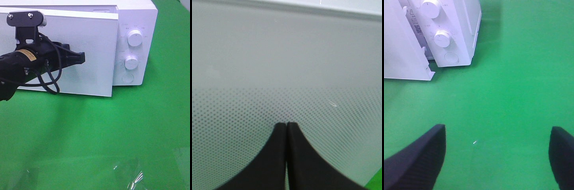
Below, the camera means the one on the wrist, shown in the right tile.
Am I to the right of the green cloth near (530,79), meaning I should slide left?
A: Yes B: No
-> B
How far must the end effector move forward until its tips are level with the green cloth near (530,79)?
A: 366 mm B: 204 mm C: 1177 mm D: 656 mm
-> A
